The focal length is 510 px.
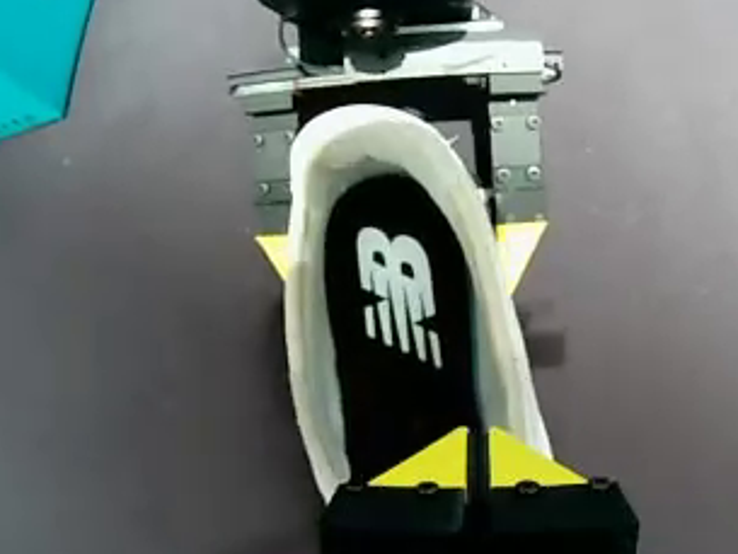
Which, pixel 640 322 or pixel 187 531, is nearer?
pixel 640 322

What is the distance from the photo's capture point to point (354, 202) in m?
0.213

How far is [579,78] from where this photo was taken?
0.242 metres

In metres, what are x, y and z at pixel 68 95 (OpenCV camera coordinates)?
(-0.219, -0.118, 0.301)

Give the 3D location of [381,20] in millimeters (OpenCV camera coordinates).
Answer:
(1, -77, 142)

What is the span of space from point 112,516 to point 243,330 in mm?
157

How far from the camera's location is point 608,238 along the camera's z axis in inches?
9.12

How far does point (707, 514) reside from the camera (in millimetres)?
208

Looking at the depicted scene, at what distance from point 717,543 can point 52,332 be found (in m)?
0.411

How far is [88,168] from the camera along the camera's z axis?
0.291m

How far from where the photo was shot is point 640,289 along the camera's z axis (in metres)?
0.226

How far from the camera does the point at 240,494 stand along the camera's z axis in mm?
253

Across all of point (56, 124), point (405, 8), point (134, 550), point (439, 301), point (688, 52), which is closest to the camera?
point (405, 8)

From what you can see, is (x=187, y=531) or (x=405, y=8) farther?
(x=187, y=531)

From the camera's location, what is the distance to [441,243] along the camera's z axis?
206 millimetres

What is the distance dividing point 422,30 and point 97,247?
22.8 centimetres

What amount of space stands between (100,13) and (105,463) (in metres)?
0.303
